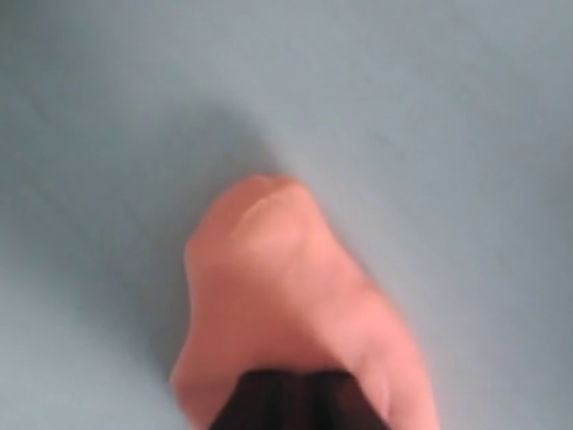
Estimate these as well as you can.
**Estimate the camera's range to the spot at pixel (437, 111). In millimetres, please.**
104

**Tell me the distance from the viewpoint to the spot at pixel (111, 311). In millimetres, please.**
115

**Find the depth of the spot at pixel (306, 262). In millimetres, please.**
103

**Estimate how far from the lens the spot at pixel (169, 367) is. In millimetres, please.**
116

